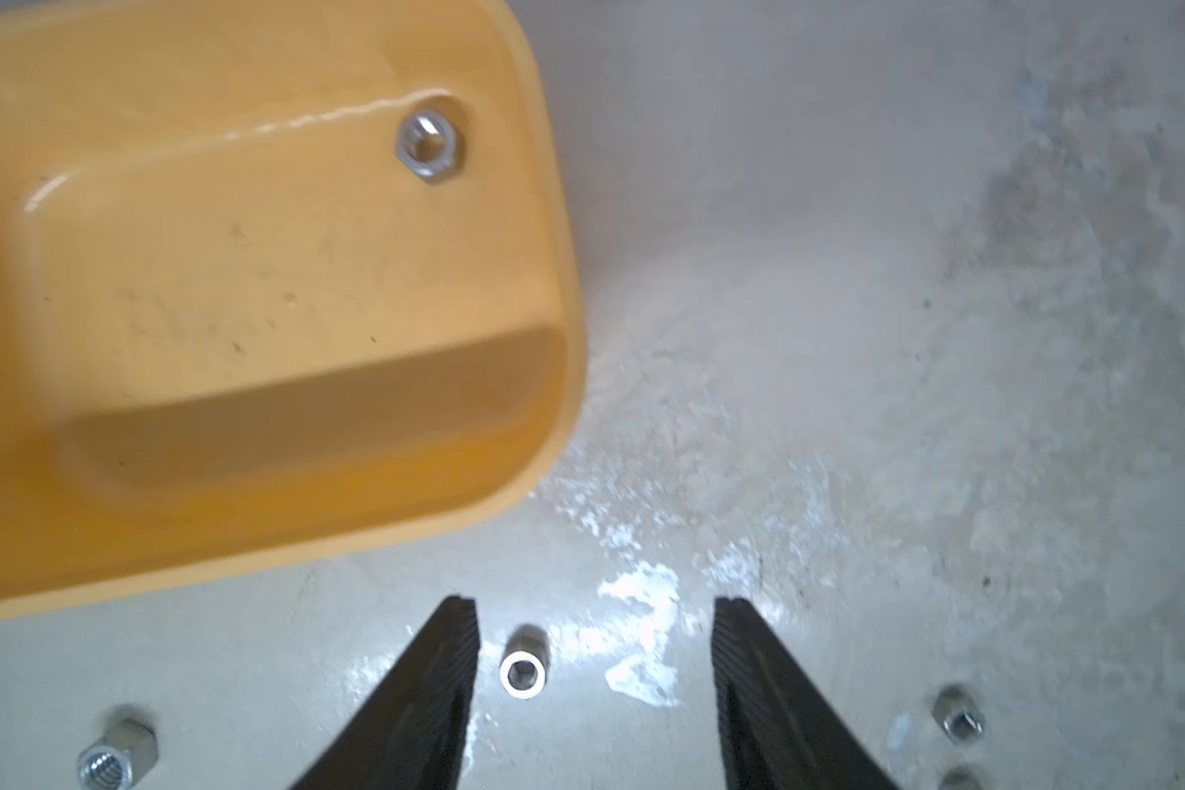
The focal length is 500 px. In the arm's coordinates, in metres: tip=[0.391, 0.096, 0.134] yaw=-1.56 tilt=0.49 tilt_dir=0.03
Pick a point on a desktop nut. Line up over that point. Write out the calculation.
Desktop nut: pixel (524, 669)
Spot straight below the gripper: (601, 481)
Error right in the picture ≈ -0.034 m
Error up in the picture ≈ -0.079 m
Picture right, in the arm's axes = (cos(yaw), sin(yaw)) = (cos(-1.56), sin(-1.56)) = (0.011, -1.000)
Picture up, in the arm's axes = (-sin(yaw), cos(yaw)) = (1.000, 0.011)
Move = error right × picture right + error up × picture up = -0.034 × (0.011, -1.000) + (-0.079) × (1.000, 0.011) = (-0.079, 0.033) m
Target = tip + move = (0.391, 0.096) + (-0.079, 0.033) = (0.312, 0.129) m
Length of the move = √((-0.079)² + 0.033²) = 0.086 m
Lined up before moving (within 0.02 m)? 0.086 ≥ 0.02, so no
